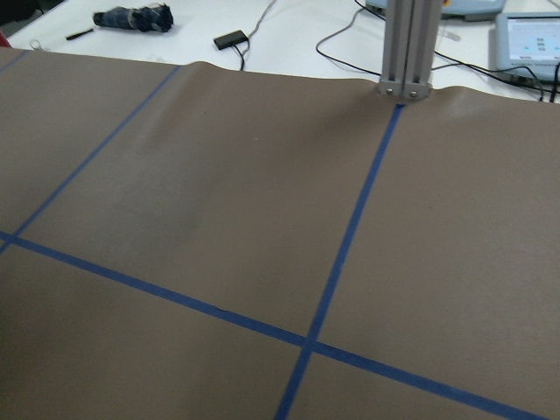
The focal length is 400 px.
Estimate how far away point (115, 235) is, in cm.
48.7
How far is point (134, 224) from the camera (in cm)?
49.5
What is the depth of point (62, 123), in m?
0.658
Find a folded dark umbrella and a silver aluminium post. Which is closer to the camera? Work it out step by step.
Folded dark umbrella: pixel (134, 17), depth ≈ 105.6 cm
Silver aluminium post: pixel (404, 52), depth ≈ 51.5 cm
Depths: 51.5 < 105.6
Closer to the camera: silver aluminium post
